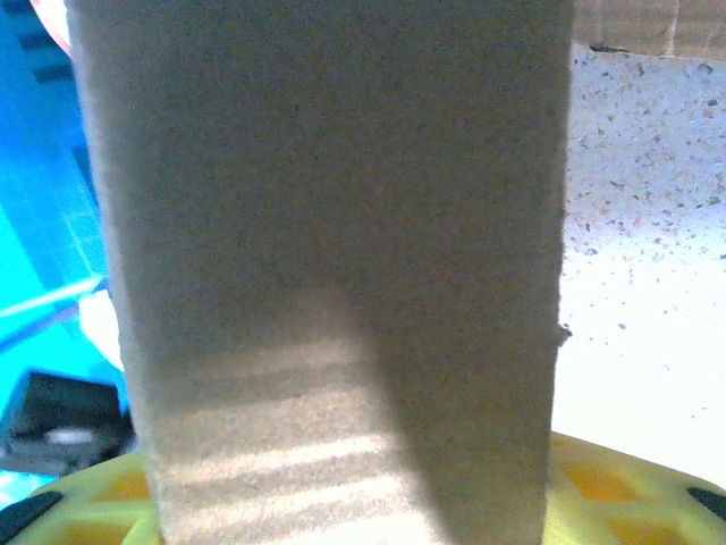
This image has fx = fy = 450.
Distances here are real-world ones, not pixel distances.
<question>dist the spot at [293, 100] to the spot at [293, 505]?</question>
<answer>5.3 centimetres</answer>
<question>dist the spot at [553, 458] to the spot at [74, 492]?</question>
<answer>7.3 centimetres</answer>
<question>dist the spot at [707, 466] to the spot at [581, 103]?</question>
<answer>16.1 centimetres</answer>
<question>i need the depth for the spot at [693, 40]</question>
<answer>13.6 centimetres</answer>
<question>The spot at [707, 466] — depth?</question>
<answer>18.6 centimetres</answer>
<question>From where this photo was taken, how far away is the spot at [581, 103]?</question>
<answer>18.1 centimetres</answer>
<question>Distance of the spot at [293, 505] from the lens?</question>
<answer>6.1 centimetres</answer>
